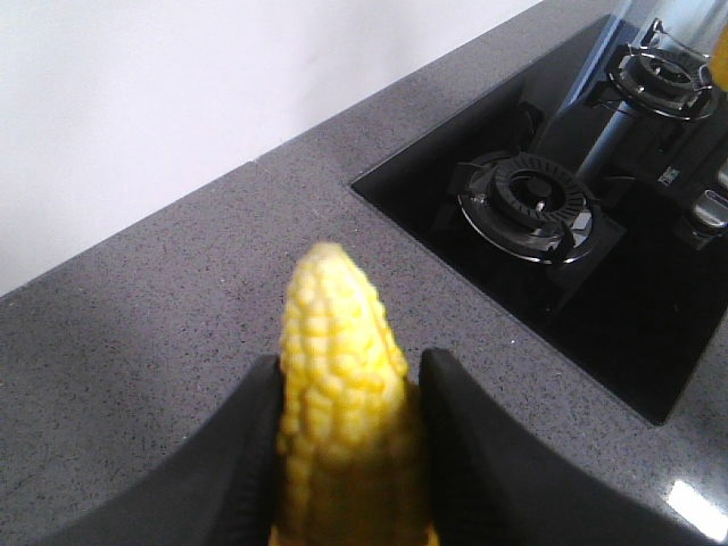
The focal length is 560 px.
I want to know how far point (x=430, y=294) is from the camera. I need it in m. 0.596 m
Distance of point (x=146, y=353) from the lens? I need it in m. 0.505 m
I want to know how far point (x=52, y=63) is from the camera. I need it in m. 0.416 m
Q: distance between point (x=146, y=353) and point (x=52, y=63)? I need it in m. 0.249 m
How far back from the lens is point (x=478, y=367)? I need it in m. 0.549 m
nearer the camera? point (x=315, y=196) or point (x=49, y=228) point (x=49, y=228)
